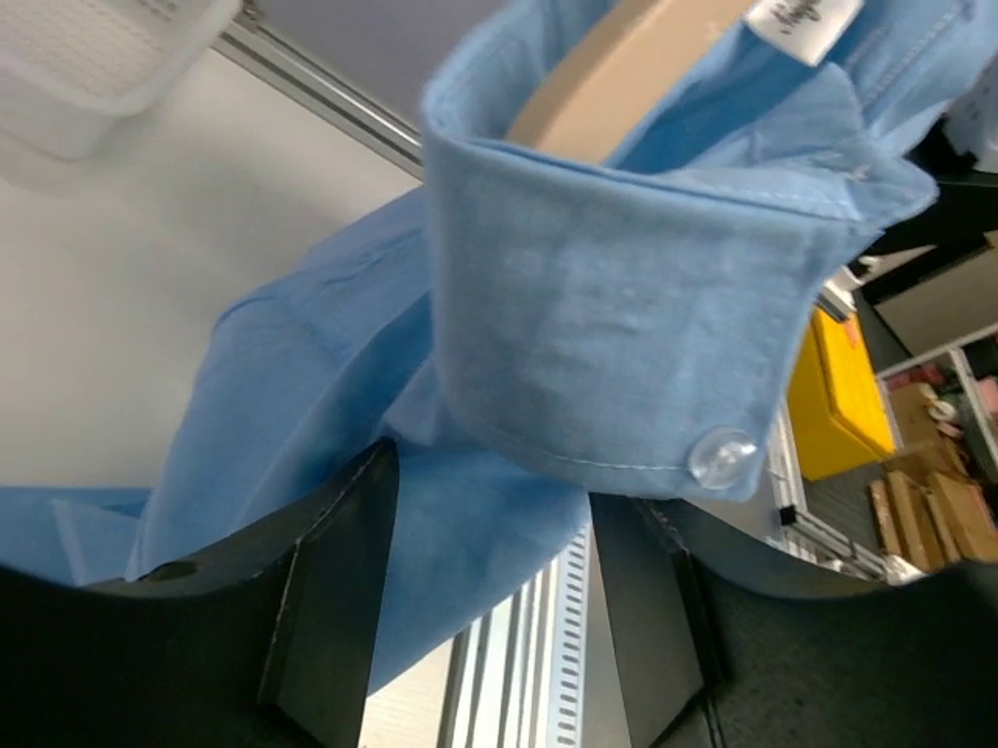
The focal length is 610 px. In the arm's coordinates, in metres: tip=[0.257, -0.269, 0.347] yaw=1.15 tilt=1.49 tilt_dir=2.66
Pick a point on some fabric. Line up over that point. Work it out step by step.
Fabric: at (541, 320)
Going straight down, the gripper lands at: (493, 458)
Error right in the image ≈ -0.027 m, after correcting for the viewing angle (in raw pixels, the point is right of the landing spot)
Error up in the image ≈ -0.004 m
Image right, in the arm's axes = (cos(yaw), sin(yaw)) = (cos(1.15), sin(1.15)) = (0.408, 0.913)
Image up, in the arm's axes = (-sin(yaw), cos(yaw)) = (-0.913, 0.408)
Move = error right · image right + error up · image up = -0.027 · (0.408, 0.913) + (-0.004) · (-0.913, 0.408) = (-0.007, -0.026) m
Goal = tip + move = (0.257, -0.269) + (-0.007, -0.026) = (0.250, -0.295) m
Length of the move = √((-0.007)² + (-0.026)²) = 0.027 m
Already lined up (within 0.02 m)? 0.027 ≥ 0.02, so no
